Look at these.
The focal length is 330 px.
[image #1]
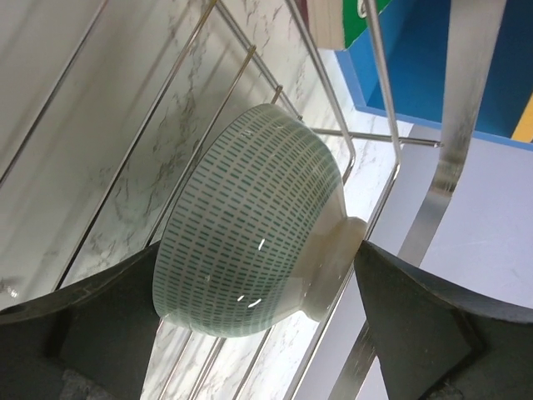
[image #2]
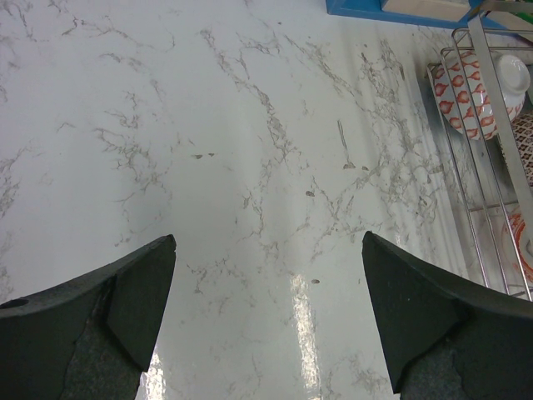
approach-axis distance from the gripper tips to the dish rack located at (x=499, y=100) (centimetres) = 20
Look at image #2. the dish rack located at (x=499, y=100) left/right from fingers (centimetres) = 23 right
